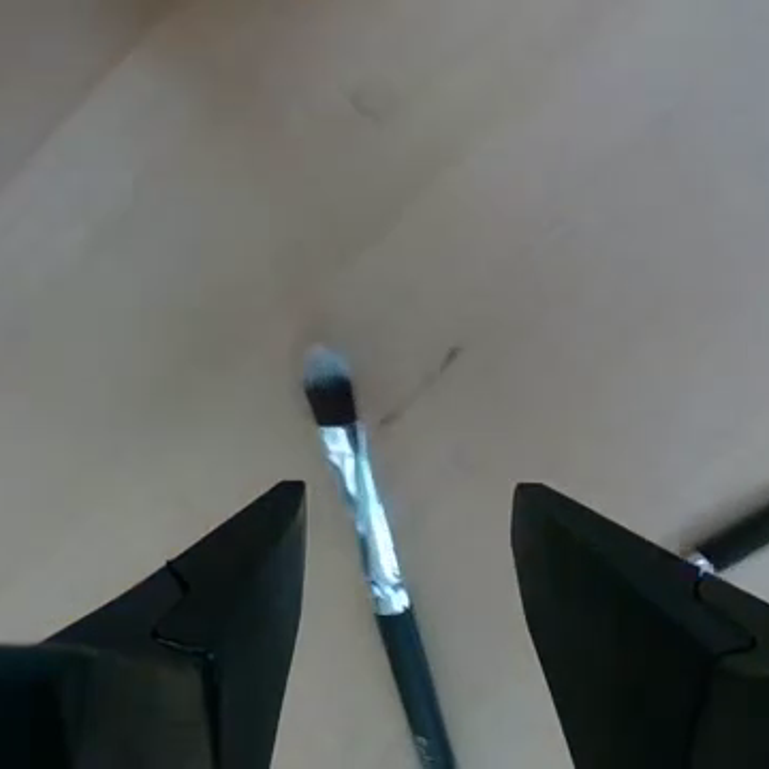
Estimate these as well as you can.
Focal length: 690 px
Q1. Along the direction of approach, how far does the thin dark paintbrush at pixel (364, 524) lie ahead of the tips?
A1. 2.1 cm more.

